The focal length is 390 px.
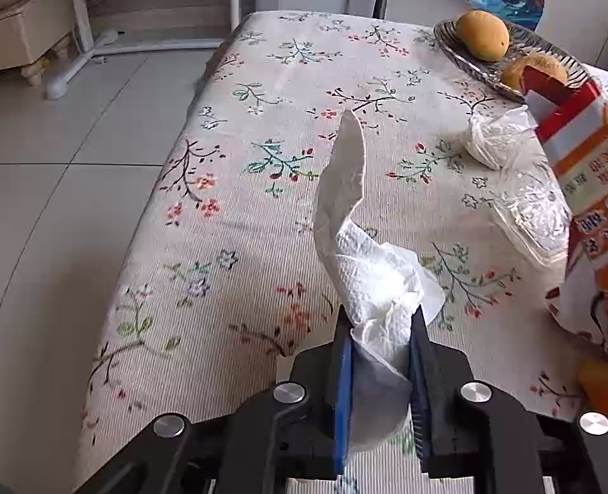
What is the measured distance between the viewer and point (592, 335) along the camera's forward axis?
0.129 meters

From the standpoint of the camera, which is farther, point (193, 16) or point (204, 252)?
point (193, 16)

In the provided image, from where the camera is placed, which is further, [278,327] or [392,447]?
[278,327]

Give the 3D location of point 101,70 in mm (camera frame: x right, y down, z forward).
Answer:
(-711, -564, 1105)

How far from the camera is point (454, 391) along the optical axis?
7.8 cm

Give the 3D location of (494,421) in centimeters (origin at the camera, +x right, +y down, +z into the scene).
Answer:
(3.6, 3.5, 6.5)

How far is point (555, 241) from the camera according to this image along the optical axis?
17.4 centimetres

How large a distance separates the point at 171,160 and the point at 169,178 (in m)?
0.014

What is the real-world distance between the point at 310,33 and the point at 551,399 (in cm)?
30.8

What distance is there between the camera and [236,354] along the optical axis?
140 millimetres

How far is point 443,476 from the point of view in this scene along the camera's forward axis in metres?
0.065

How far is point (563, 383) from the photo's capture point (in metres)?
0.129

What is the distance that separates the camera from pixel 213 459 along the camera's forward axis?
6.9 cm

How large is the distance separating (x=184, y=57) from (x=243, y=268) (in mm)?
1203

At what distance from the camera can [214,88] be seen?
23.8cm

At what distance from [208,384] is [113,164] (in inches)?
33.62

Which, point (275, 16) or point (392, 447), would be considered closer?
point (392, 447)

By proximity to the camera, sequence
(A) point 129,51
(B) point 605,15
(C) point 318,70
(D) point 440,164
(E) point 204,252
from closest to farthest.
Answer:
(E) point 204,252 < (D) point 440,164 < (C) point 318,70 < (B) point 605,15 < (A) point 129,51

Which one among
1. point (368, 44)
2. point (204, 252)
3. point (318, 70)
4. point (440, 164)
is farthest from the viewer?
point (368, 44)

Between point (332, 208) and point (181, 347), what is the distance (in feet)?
0.249

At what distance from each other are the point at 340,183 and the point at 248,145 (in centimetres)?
9.7

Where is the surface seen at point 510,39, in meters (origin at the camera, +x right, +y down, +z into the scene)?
(0.193, -0.201, 0.303)

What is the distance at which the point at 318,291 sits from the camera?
0.157 metres
